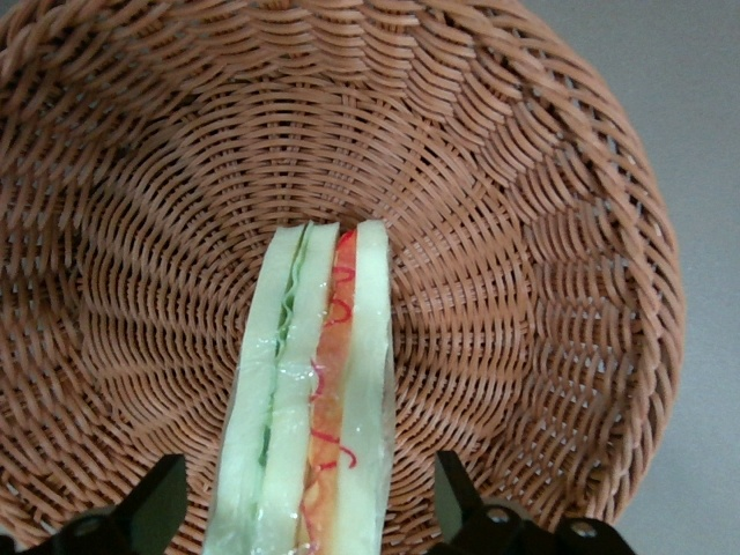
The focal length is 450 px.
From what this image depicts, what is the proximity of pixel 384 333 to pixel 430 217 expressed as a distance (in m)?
0.06

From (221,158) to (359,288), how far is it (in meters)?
0.09

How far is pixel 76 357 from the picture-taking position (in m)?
0.22

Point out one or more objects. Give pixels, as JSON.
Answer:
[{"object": "clear-wrapped triangular sandwich", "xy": [310, 399]}]

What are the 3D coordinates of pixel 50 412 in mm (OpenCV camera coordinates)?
(-152, 61, 209)

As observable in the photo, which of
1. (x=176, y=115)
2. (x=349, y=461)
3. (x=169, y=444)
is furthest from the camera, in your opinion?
(x=169, y=444)

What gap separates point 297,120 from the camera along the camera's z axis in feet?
0.61

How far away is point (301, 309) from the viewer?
0.16 metres

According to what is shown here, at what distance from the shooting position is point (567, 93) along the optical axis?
13.9cm

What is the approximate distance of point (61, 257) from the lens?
0.665 ft

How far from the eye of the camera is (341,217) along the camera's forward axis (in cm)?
19.7

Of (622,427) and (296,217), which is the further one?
(296,217)

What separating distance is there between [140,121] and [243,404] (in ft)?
0.42

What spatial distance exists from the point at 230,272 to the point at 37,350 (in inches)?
3.80

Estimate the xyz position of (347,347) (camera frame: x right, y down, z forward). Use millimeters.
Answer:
(-9, 21, 149)

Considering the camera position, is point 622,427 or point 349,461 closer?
point 349,461

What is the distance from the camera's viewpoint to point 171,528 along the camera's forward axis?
0.13 metres

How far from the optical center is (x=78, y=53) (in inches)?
6.14
